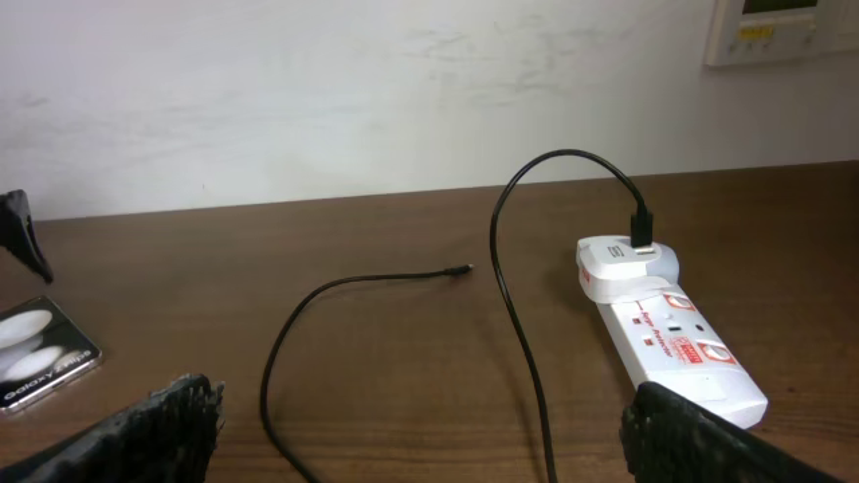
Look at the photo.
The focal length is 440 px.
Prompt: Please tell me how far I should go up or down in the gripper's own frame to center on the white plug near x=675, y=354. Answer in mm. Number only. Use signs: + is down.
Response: 117

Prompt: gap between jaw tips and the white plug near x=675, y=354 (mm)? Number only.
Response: 257

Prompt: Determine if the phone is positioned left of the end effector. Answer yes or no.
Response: yes

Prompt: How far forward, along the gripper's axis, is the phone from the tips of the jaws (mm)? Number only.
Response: 229

